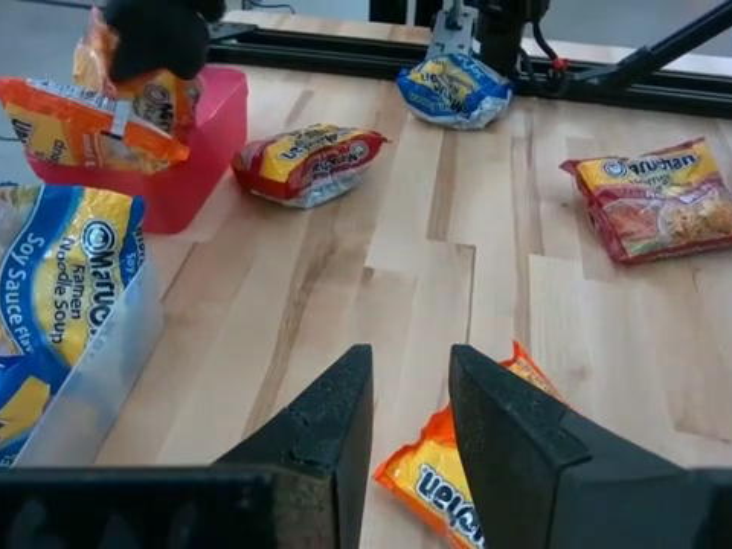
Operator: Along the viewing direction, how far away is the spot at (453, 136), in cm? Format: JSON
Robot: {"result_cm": 53.1}
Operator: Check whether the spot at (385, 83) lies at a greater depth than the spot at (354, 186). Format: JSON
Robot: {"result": true}
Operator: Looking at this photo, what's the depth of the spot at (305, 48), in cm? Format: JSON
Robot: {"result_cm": 65.6}
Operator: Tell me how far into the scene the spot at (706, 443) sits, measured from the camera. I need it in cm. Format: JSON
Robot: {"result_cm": 29.8}
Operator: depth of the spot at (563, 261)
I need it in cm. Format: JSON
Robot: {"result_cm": 40.3}
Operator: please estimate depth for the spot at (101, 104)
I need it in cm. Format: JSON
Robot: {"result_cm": 34.0}
